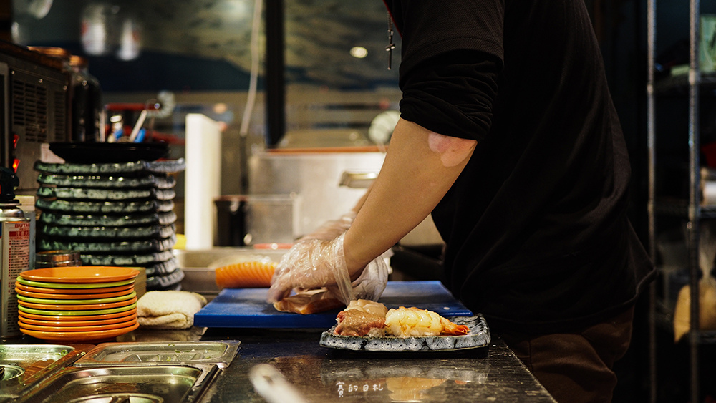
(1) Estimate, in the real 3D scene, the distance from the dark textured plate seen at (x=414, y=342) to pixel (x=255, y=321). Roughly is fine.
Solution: around 23 cm
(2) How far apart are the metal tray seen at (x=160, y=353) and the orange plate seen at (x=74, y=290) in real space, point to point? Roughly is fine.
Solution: around 16 cm
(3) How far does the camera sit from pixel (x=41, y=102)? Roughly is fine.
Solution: around 142 cm
